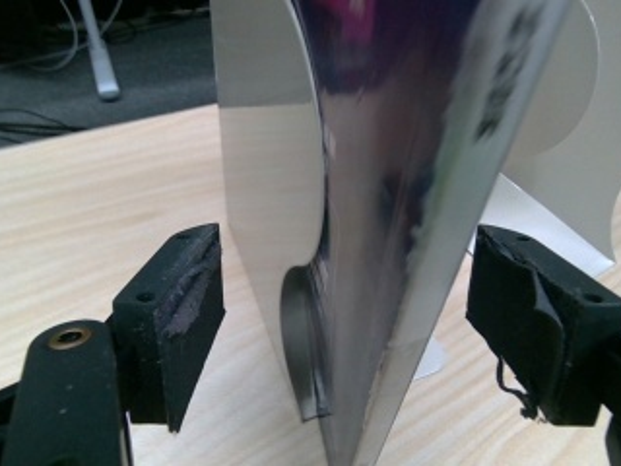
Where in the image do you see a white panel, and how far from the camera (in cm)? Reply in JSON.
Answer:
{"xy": [264, 164], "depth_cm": 15.2}

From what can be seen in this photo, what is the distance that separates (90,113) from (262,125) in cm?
155.3

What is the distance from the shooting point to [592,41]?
0.593ft

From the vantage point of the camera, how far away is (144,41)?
186.1 centimetres

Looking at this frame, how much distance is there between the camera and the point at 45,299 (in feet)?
0.757

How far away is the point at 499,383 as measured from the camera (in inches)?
8.24

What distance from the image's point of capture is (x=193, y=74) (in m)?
1.695

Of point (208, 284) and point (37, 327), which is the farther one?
point (37, 327)

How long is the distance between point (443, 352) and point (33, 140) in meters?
1.497

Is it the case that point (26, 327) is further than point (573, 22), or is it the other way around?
point (26, 327)

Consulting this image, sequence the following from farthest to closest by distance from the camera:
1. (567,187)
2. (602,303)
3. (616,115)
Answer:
1. (567,187)
2. (616,115)
3. (602,303)

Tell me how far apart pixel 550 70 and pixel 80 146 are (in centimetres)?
31.8

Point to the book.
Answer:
(406, 195)

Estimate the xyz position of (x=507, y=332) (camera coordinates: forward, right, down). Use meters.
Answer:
(0.088, 0.041, 0.021)

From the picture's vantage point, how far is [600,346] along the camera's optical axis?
70mm

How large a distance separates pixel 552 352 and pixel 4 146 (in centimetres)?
160.5

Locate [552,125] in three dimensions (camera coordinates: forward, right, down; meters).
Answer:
(0.208, 0.120, -0.054)

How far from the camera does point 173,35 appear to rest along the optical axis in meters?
1.930

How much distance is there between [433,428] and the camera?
200mm
